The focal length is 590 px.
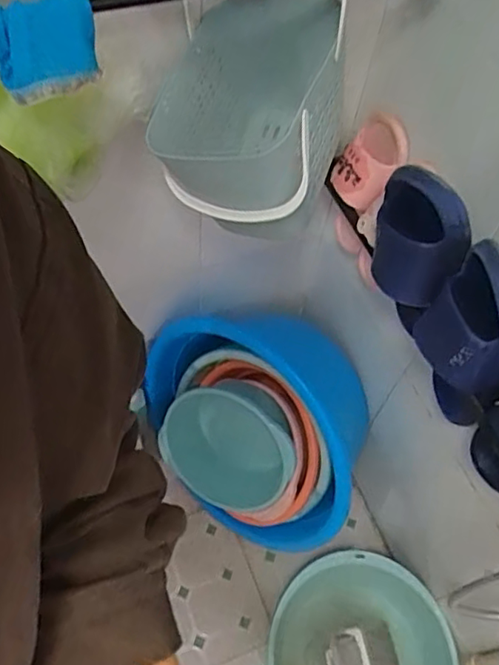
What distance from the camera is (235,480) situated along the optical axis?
4.352 ft

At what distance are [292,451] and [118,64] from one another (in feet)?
2.534

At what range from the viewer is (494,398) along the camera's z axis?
2.415ft

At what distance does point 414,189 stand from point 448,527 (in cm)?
63.3

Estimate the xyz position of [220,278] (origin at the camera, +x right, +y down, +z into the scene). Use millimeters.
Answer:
(-54, -98, 1080)

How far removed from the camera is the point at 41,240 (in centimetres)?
24.3

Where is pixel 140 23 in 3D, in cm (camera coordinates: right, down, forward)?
(-12.0, -34.0, 64.7)

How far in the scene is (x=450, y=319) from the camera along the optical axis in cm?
75.0

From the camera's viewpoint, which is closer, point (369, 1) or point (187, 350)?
point (369, 1)

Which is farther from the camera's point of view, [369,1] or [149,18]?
[369,1]

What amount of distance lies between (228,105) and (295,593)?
966 mm

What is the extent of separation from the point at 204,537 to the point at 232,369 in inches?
15.45

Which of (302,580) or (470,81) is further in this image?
(302,580)

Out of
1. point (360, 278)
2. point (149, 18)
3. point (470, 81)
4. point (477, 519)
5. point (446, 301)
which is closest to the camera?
point (149, 18)

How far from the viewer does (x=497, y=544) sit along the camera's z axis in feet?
2.957

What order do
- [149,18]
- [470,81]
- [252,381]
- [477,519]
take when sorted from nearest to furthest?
[149,18] < [470,81] < [477,519] < [252,381]

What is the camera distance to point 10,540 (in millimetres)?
235

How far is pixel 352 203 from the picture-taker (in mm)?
898

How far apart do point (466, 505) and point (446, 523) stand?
3.80 inches

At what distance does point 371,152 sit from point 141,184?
1.149 feet

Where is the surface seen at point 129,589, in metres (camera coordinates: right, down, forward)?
(-0.070, 0.151, 0.345)

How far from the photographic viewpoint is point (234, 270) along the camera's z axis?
3.464 feet

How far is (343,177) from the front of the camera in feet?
2.951
